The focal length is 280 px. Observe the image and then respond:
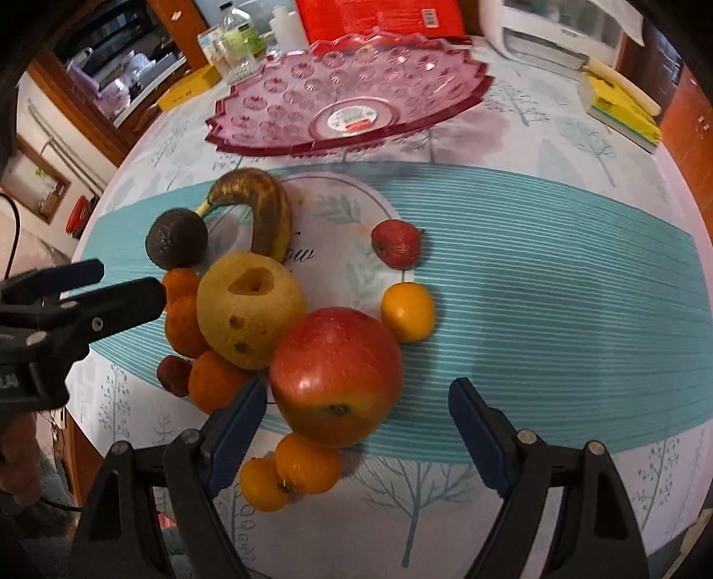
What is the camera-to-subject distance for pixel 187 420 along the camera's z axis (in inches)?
6.88

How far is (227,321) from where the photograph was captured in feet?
0.41

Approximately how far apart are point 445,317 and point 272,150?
0.504ft

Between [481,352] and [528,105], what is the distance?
0.31 meters

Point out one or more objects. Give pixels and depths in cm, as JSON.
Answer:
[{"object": "apple", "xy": [337, 377], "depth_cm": 10.9}, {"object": "empty bowl", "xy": [285, 98], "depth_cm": 24.7}, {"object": "pear", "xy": [250, 307], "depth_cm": 13.0}]

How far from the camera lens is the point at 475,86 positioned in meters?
0.15

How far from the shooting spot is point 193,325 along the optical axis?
0.520ft

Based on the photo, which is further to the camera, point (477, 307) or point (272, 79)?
point (272, 79)

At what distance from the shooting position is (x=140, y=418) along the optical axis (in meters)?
0.18

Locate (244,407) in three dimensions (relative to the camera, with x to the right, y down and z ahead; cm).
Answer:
(-4.4, 3.9, 9.4)

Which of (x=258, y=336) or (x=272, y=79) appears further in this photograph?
(x=272, y=79)

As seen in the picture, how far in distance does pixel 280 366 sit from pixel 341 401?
31 millimetres

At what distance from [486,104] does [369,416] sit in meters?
0.34

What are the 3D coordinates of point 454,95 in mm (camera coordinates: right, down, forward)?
(87, -189, 179)

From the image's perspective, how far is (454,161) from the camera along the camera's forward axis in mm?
202

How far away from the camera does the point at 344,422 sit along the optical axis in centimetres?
11.6

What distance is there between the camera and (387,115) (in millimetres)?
234
